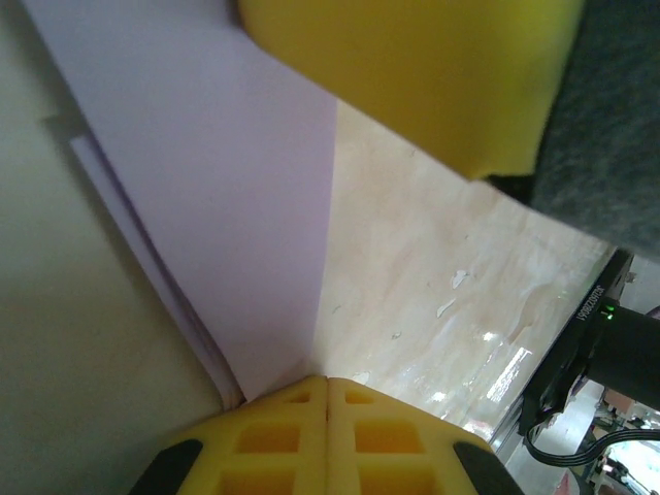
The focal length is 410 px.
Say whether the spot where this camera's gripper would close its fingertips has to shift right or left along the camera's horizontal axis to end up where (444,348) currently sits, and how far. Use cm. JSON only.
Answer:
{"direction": "right", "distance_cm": 4.1}

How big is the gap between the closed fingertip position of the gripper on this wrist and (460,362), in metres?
0.08

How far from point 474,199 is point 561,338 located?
0.22m

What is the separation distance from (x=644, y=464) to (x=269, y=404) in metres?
4.11

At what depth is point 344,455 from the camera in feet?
0.20

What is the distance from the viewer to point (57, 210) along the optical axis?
46mm

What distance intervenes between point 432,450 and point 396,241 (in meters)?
0.05

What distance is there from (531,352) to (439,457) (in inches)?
8.09

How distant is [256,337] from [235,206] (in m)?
0.03

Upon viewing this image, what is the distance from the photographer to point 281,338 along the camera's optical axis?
79 millimetres

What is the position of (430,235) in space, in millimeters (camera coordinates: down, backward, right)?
(-4, -107, 28)

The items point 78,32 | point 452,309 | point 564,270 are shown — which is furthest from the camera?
point 564,270

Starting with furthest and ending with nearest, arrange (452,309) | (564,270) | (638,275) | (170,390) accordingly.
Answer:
(638,275), (564,270), (452,309), (170,390)

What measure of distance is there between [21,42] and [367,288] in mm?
74

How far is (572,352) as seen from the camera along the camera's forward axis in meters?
0.28

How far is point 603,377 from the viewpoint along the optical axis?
292mm

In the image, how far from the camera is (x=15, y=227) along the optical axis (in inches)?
1.71

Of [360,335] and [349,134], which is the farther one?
[360,335]

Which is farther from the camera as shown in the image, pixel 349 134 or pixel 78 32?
pixel 349 134

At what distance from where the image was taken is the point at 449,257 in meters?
0.12

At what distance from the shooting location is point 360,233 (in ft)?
0.28

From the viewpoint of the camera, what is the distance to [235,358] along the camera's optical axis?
0.07 metres

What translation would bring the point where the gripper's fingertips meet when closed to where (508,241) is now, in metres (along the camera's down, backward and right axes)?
(-0.038, -0.056, 0.068)

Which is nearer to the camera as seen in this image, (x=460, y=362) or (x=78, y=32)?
(x=78, y=32)

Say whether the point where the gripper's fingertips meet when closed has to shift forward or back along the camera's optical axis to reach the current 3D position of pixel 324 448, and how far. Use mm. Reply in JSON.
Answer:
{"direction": "back", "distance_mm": 30}

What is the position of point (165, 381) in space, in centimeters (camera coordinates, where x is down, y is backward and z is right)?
(2.0, -6.3, -2.5)

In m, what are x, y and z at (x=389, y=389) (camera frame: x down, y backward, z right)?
(0.041, -0.120, 0.020)
